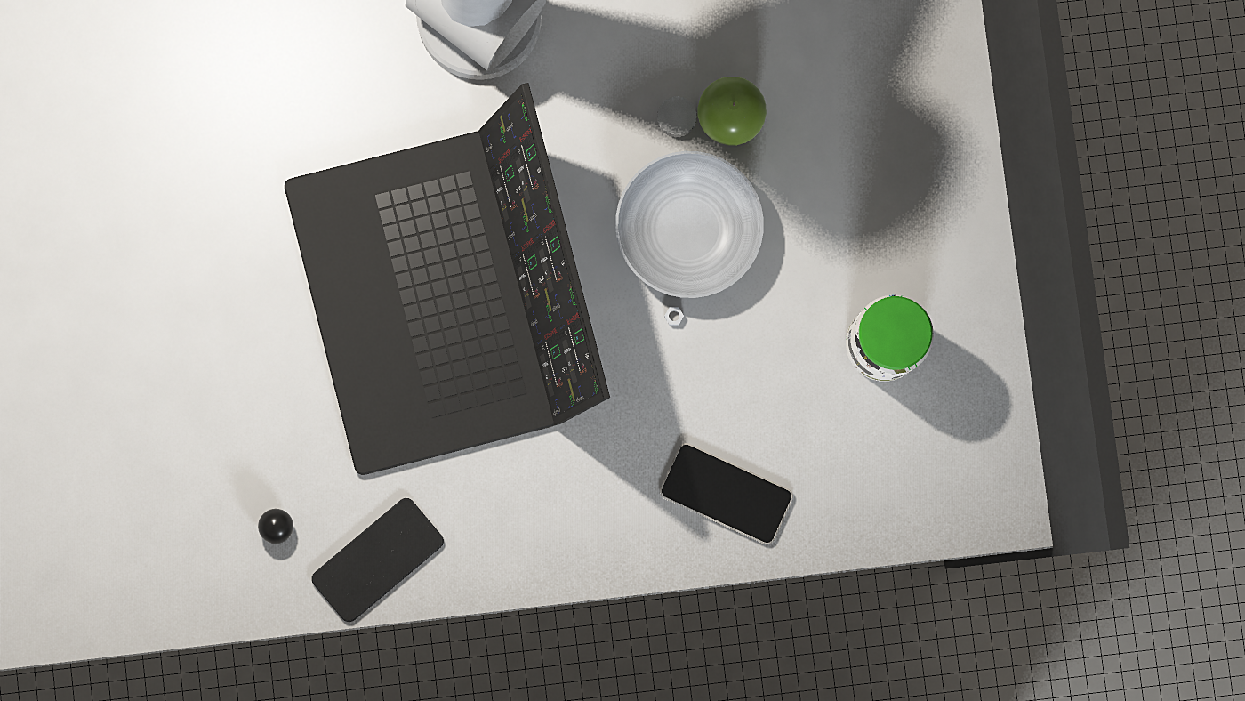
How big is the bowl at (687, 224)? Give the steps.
Real size ≈ 16.8 cm
Opposite edges: (615, 224), (763, 224)
Size in pixels = 763 - 615 = 148 px
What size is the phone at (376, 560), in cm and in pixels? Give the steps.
Real size ≈ 14.5 cm
Opposite edges: (328, 601), (427, 518)
Size in pixels = √((427 - 328)² + (601 - 518)²) = 129 px
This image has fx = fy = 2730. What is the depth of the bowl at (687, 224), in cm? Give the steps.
Distance from the camera = focal length · real size / size in pixels = 2730 · 16.8 / 148 = 309.9 cm
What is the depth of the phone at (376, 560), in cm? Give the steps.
Distance from the camera = focal length · real size / size in pixels = 2730 · 14.5 / 129 = 306.9 cm
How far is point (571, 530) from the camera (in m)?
3.094
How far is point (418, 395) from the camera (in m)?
3.094
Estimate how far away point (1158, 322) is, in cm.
406.9
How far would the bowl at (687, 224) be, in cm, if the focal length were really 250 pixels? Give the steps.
Distance from the camera = focal length · real size / size in pixels = 250 · 16.8 / 148 = 28.4 cm
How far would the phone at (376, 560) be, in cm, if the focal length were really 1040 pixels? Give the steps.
Distance from the camera = focal length · real size / size in pixels = 1040 · 14.5 / 129 = 116.9 cm
